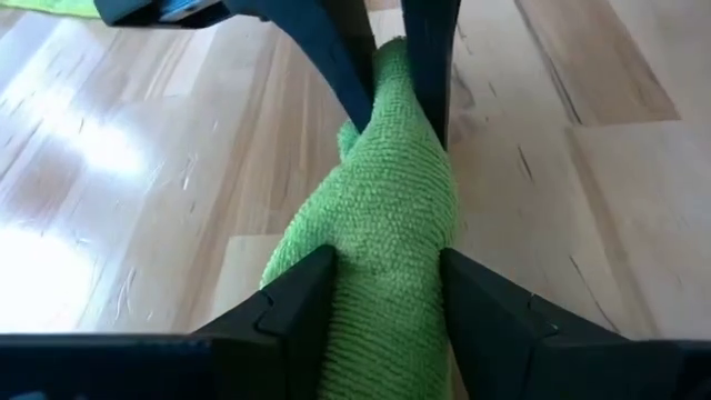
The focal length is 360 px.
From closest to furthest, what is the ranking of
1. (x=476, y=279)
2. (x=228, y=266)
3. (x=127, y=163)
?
(x=476, y=279), (x=228, y=266), (x=127, y=163)

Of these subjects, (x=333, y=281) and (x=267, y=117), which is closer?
(x=333, y=281)

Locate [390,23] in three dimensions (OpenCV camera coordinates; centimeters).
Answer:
(1.7, -9.6, 19.2)

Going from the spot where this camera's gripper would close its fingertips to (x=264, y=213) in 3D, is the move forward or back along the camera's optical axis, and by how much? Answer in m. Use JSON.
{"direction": "forward", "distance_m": 0.031}

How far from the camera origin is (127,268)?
138 mm

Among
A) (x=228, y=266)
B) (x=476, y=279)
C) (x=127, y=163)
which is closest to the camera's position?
(x=476, y=279)

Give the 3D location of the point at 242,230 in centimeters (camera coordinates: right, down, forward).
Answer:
(-4.5, 1.1, 13.8)

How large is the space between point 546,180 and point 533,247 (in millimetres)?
29

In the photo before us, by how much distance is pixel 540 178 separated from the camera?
13.7 centimetres

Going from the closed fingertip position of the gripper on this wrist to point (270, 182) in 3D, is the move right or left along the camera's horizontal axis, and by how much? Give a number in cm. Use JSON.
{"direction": "left", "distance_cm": 4.6}

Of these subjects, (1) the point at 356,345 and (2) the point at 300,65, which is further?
(2) the point at 300,65

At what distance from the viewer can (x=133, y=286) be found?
134 millimetres

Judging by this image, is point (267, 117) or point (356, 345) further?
point (267, 117)

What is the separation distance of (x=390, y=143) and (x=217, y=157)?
3.45 inches

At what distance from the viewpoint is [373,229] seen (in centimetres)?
10.2

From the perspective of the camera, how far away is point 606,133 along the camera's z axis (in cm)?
14.1

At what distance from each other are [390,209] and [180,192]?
98 mm

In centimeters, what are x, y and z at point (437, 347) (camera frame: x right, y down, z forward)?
(2.1, 3.8, 9.4)

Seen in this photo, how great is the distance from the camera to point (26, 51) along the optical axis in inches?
8.89

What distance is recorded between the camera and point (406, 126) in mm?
110

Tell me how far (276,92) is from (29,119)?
13.9cm

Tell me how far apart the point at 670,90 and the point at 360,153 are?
13.5cm

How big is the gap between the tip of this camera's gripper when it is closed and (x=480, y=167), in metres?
0.060

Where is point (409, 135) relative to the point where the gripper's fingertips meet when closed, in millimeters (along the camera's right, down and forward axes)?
(5, -40, 0)

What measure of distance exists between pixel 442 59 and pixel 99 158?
163 millimetres

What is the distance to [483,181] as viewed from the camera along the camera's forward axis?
13.9 centimetres

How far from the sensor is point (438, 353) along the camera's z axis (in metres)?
0.094
